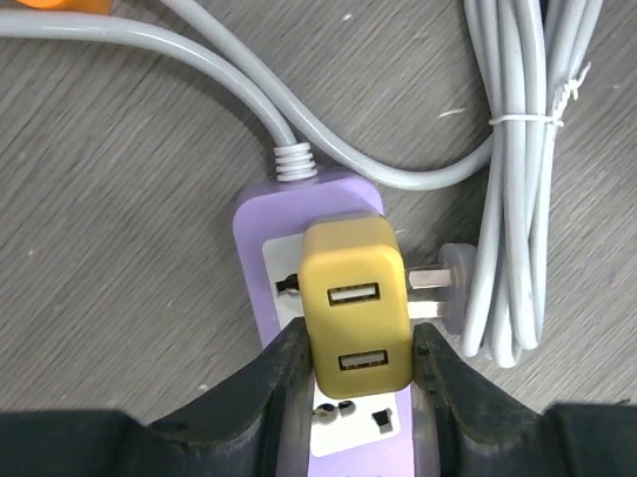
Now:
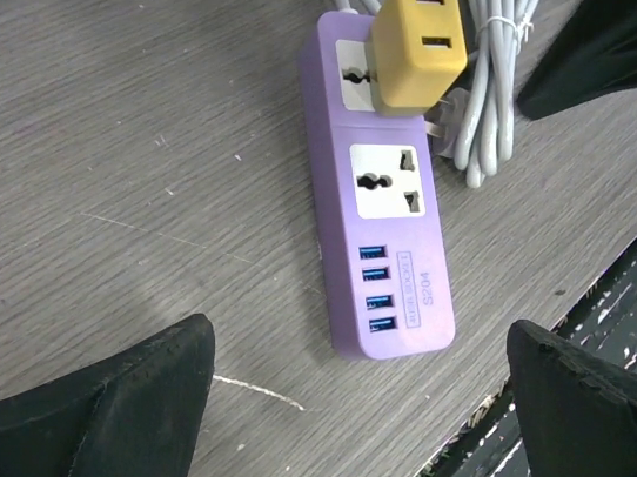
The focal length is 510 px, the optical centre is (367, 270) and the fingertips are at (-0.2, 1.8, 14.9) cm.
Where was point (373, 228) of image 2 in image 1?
[332, 462]
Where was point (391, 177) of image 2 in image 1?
[354, 403]
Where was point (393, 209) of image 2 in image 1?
[357, 438]
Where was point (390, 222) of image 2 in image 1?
[354, 452]
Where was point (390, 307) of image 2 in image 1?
out of view
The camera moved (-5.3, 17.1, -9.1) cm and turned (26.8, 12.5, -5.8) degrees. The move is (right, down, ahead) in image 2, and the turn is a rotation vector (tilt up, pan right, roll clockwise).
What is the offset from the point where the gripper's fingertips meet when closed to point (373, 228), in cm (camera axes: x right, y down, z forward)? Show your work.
Match in image 1: (332, 462)
Lens distortion: small
Corrected for the turn = (332, 462) rotated by (-26.8, -12.5, 5.8) degrees = (132, 836)
Shift in y = 836 - 228 = 608 px
Pixels from centre = 836 - 270 = 566 px
Depth = (focal length * move down - pixels from centre * move ahead) / shift = (510 * 17.1 - 566 * (-9.1)) / 608 = (8721 - (-5150.6)) / 608 = 13871.6 / 608 = 22.8 cm
Right of the camera = (x - centre x) * depth / focal length = (373 - 367) * 22.8 / 510 = 0.3 cm
Down from the camera = (y - centre y) * depth / focal length = (228 - 270) * 22.8 / 510 = -1.9 cm
Offset = (right, down, depth) - fingertips = (0.3, -1.9, 22.8) - (-0.2, 1.8, 14.9) = (0.5, -3.7, 7.9) cm
If I closed now, would that point be between the fingertips? no
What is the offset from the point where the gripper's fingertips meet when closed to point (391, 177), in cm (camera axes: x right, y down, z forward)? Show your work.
Match in image 1: (354, 403)
Lens distortion: small
Corrected for the turn = (354, 403) rotated by (-26.8, -12.5, 5.8) degrees = (184, 724)
Shift in y = 724 - 177 = 547 px
Pixels from centre = 724 - 270 = 454 px
Depth = (focal length * move down - pixels from centre * move ahead) / shift = (510 * 17.1 - 454 * (-9.1)) / 547 = (8721 - (-4131.4)) / 547 = 12852.4 / 547 = 23.5 cm
Right of the camera = (x - centre x) * depth / focal length = (391 - 367) * 23.5 / 510 = 1.1 cm
Down from the camera = (y - centre y) * depth / focal length = (177 - 270) * 23.5 / 510 = -4.3 cm
Offset = (right, down, depth) - fingertips = (1.1, -4.3, 23.5) - (-0.2, 1.8, 14.9) = (1.3, -6.1, 8.6) cm
If I closed now, would that point be between the fingertips? no
